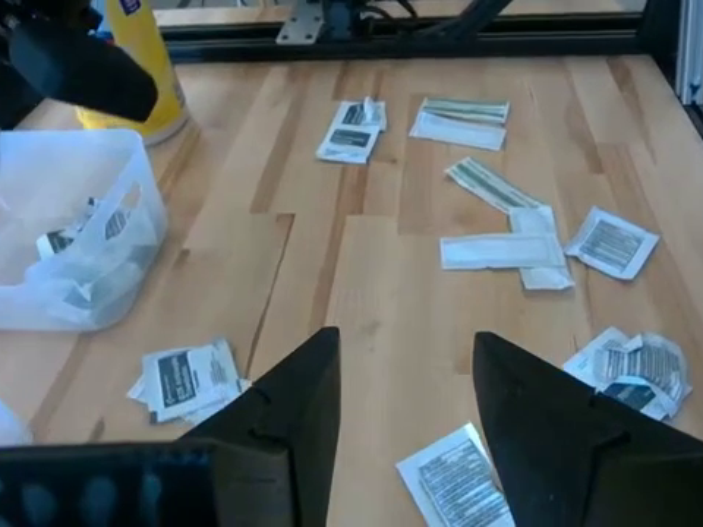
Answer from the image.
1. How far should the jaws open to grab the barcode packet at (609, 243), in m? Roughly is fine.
0.05
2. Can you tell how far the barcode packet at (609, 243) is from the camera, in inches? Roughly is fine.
14
